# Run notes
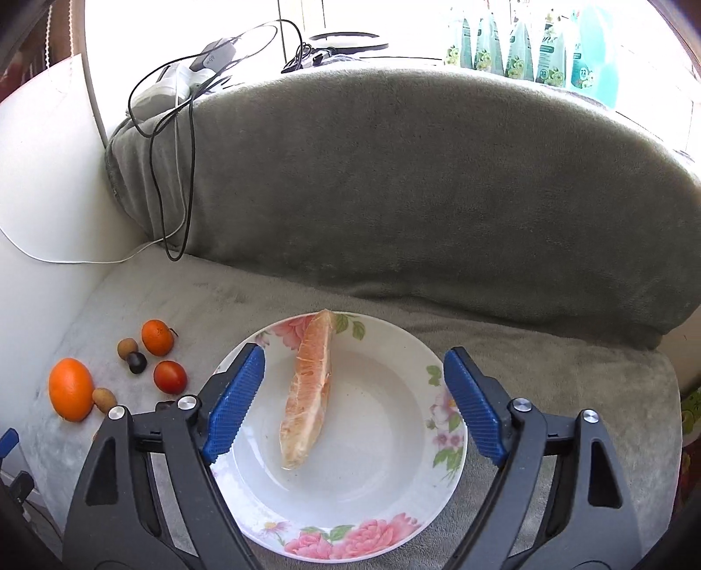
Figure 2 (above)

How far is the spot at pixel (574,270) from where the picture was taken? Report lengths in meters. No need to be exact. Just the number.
0.17
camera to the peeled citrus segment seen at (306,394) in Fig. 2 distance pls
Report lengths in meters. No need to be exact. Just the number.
0.16
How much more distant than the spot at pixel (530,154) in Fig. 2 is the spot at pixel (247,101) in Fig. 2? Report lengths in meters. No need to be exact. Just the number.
0.04
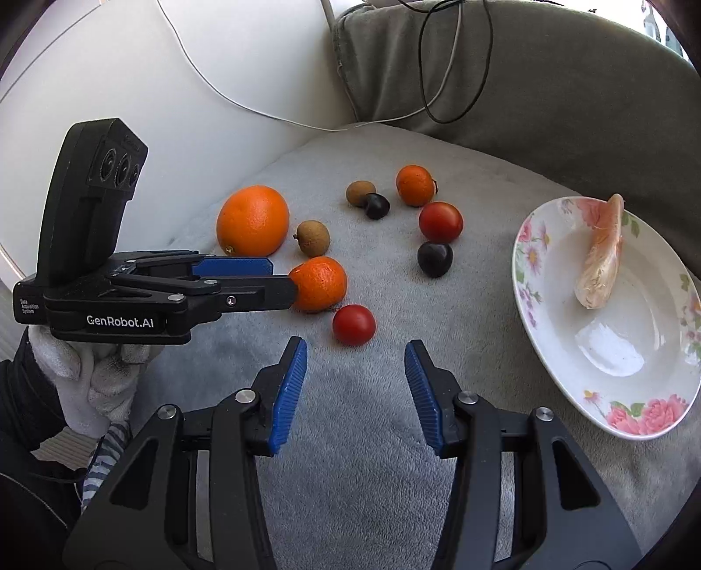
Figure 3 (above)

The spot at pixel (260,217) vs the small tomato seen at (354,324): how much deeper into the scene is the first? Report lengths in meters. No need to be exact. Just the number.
0.06
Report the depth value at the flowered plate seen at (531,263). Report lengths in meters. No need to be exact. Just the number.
0.14
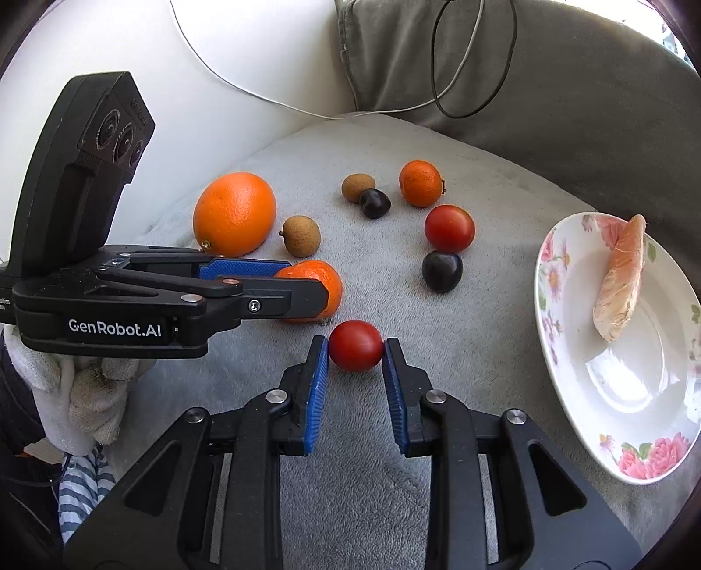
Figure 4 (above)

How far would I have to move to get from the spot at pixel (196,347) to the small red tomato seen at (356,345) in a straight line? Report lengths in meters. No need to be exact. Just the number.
0.07
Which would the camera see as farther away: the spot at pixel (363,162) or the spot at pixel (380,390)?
spot at pixel (363,162)
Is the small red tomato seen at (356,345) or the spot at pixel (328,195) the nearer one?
small red tomato seen at (356,345)
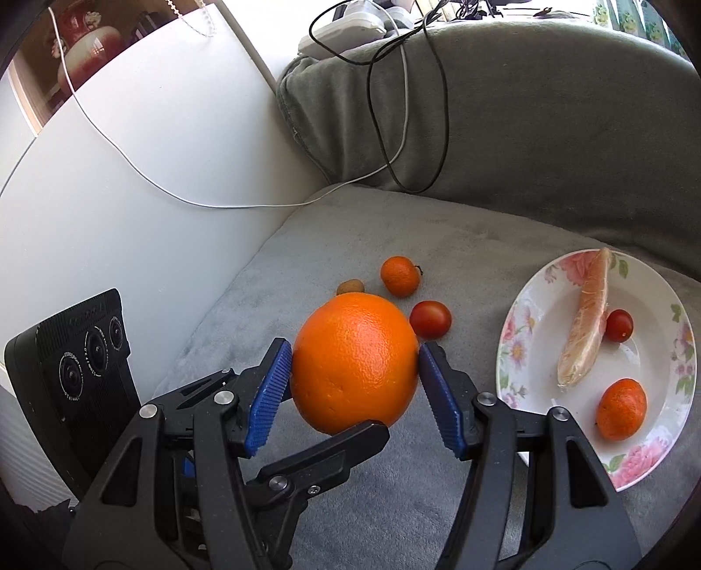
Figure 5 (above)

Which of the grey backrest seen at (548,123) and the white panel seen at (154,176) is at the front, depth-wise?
grey backrest
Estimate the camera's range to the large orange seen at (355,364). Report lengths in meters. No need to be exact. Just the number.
0.10
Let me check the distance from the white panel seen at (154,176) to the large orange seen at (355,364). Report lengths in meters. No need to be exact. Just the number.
0.35
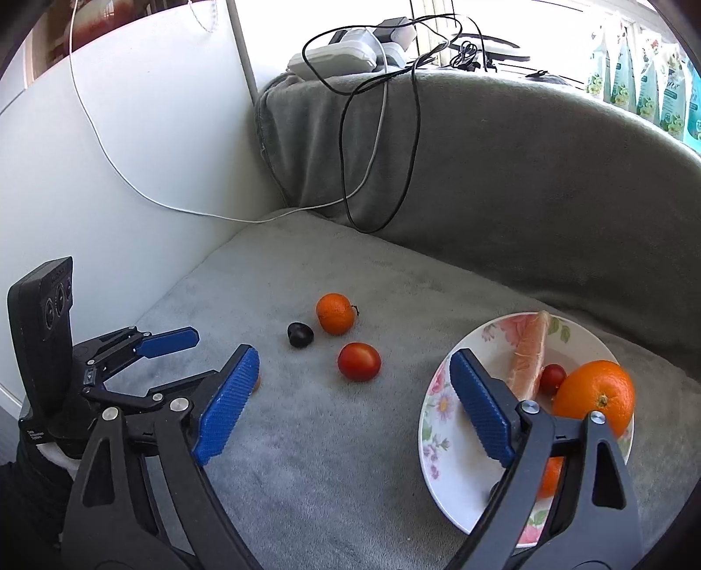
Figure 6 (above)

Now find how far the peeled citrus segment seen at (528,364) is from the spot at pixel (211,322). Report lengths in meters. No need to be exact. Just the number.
0.31
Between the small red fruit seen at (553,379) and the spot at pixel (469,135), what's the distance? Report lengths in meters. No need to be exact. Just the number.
0.21
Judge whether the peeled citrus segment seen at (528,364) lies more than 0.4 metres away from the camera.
no
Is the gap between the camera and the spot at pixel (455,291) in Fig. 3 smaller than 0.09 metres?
no
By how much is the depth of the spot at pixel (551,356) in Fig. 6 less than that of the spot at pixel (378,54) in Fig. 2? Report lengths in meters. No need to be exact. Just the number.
0.34
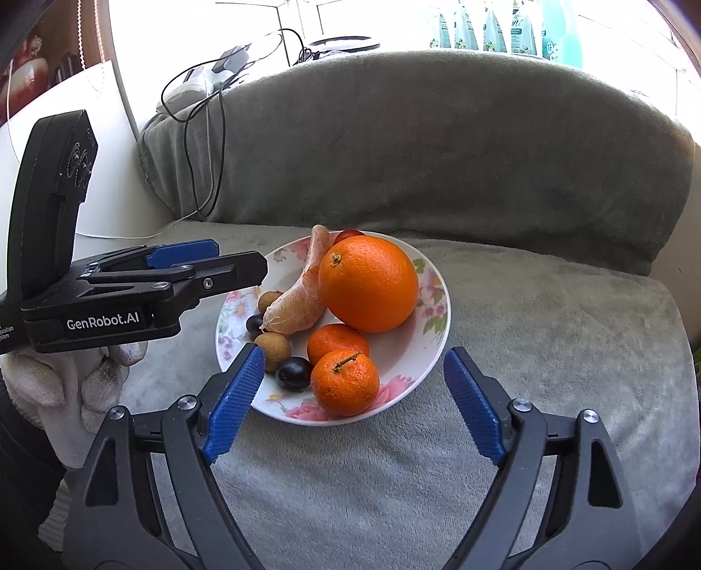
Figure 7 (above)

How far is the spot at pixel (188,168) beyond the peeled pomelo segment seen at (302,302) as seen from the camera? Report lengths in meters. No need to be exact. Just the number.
0.15
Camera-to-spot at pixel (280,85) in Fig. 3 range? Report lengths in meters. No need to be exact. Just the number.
0.32
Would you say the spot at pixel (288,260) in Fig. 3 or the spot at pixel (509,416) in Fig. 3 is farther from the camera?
spot at pixel (288,260) in Fig. 3
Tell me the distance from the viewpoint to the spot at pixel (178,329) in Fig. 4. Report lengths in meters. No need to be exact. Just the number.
0.07
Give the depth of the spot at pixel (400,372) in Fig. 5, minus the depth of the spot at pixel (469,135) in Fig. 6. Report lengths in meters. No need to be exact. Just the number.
-0.09
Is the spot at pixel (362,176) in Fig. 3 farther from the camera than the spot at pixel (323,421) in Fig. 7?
yes
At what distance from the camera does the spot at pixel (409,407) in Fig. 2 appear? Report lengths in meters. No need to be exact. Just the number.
0.17
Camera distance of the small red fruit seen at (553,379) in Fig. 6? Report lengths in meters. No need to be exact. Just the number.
0.15
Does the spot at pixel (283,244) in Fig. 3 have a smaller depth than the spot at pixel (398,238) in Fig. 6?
yes
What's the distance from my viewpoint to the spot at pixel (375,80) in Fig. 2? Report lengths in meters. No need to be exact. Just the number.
0.14
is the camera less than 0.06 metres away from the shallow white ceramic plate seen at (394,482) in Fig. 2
no
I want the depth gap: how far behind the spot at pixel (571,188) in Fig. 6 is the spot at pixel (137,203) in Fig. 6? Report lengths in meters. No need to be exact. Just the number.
0.10
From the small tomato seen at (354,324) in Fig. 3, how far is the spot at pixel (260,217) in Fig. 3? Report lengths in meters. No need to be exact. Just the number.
0.12
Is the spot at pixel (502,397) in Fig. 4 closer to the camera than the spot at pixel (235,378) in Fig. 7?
no
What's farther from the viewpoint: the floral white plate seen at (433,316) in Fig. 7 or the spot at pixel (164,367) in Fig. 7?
spot at pixel (164,367) in Fig. 7
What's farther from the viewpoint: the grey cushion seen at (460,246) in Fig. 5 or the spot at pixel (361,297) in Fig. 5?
grey cushion seen at (460,246) in Fig. 5
